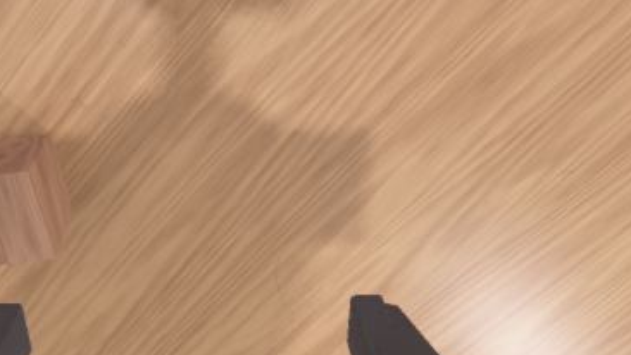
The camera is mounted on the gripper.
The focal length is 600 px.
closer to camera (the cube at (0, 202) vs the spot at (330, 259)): the cube at (0, 202)
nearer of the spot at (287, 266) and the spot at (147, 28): the spot at (147, 28)
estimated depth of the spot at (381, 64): 24 centimetres
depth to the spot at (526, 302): 31 centimetres
